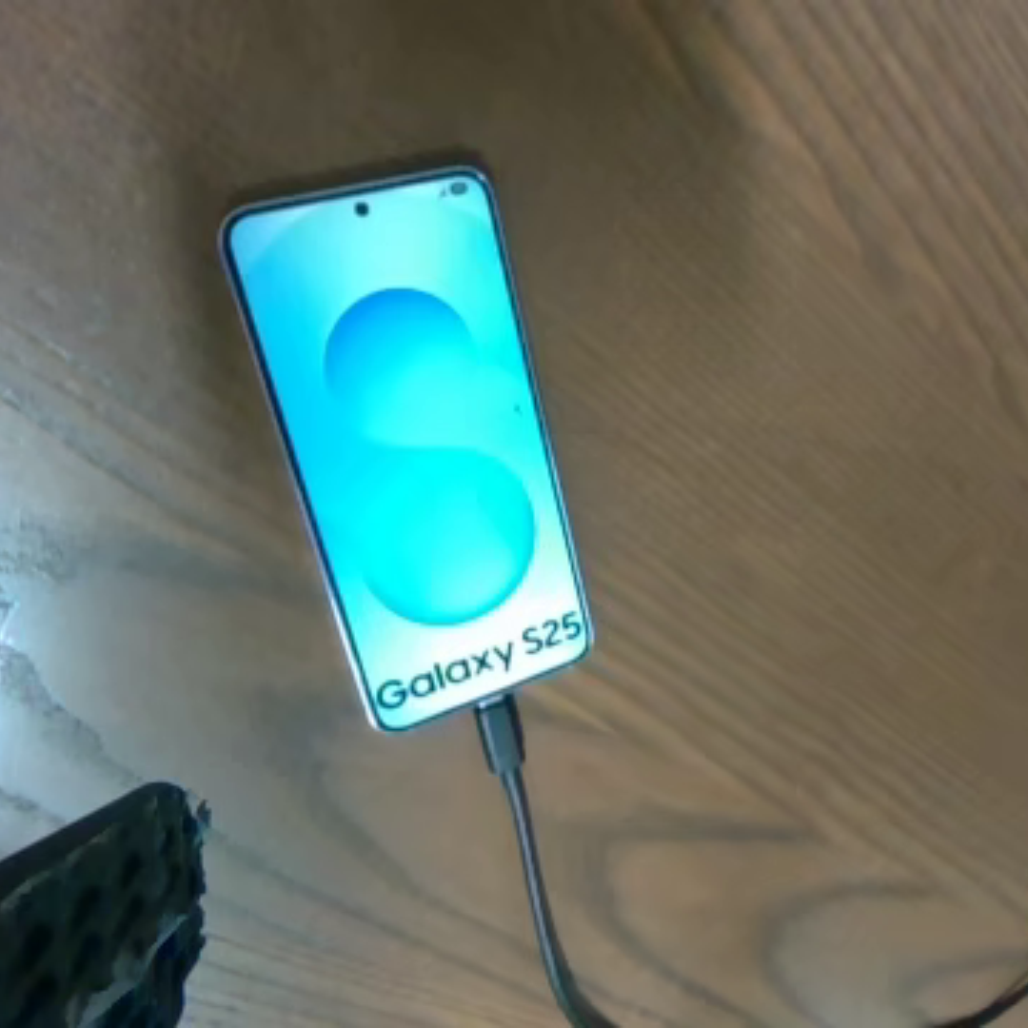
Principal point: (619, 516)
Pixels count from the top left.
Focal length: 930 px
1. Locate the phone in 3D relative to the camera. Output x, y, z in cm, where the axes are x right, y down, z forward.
(-6.4, -6.2, 23.5)
